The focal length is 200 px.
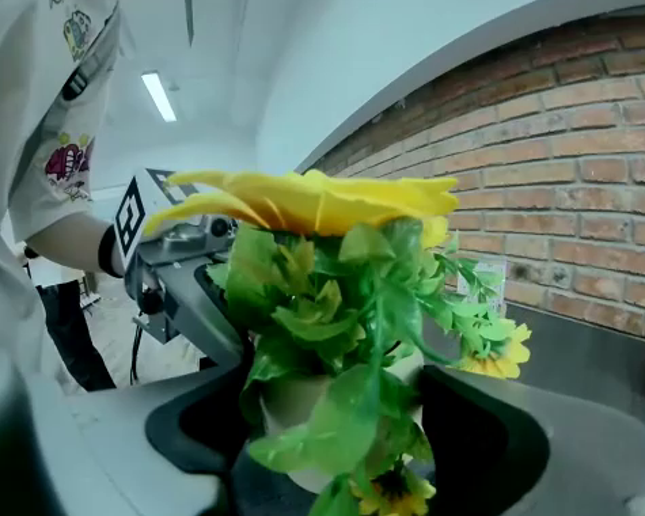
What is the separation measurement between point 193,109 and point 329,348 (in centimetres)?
419.0

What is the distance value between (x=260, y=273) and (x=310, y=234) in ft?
0.084

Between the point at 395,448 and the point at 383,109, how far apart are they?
926mm

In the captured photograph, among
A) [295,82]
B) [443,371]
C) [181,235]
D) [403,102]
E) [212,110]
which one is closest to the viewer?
[443,371]

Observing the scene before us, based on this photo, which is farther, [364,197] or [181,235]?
[181,235]

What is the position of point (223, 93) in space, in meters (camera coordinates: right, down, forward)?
(-1.504, -2.455, 2.473)

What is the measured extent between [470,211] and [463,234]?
70mm

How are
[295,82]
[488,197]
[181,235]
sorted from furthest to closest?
[295,82] > [488,197] > [181,235]

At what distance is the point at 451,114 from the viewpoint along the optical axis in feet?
1.573

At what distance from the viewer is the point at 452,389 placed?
0.174 ft

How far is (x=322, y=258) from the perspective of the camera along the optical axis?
2.81 inches

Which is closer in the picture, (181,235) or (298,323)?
(298,323)

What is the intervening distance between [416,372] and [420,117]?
0.797 meters

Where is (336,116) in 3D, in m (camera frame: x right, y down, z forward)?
(0.054, -0.659, 0.852)

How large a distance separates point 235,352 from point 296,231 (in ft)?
0.284

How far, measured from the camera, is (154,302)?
0.158 metres

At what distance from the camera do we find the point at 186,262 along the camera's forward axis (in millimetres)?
162

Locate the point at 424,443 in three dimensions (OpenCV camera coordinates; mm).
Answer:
(39, 73, 57)

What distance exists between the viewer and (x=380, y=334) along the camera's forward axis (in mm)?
67

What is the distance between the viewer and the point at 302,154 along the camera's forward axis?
1.318 metres

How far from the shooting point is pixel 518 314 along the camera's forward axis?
0.348m

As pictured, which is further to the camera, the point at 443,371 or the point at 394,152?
the point at 394,152

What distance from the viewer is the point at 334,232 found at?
7.3 centimetres
